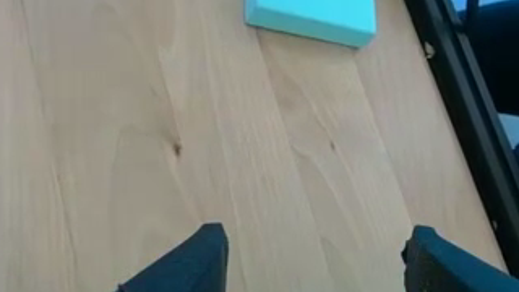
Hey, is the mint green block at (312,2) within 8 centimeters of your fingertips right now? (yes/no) No
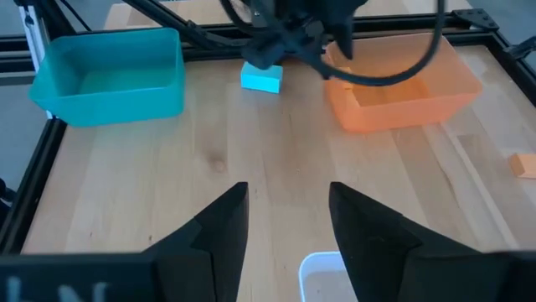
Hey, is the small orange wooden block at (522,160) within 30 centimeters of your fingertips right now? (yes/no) No
